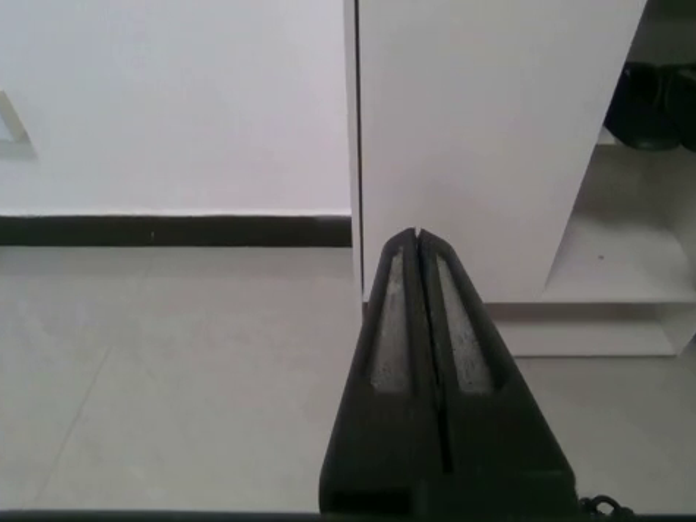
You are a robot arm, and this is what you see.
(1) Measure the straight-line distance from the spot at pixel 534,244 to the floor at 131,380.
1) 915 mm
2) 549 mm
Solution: 2
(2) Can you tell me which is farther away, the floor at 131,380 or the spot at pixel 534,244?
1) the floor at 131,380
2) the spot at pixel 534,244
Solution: 1
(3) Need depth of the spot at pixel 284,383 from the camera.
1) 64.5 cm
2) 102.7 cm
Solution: 1
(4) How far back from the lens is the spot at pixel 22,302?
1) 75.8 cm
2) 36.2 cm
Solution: 1
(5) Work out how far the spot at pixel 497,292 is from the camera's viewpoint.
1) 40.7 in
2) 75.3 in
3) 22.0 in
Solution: 3
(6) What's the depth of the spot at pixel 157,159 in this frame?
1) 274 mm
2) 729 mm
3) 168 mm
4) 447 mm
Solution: 2
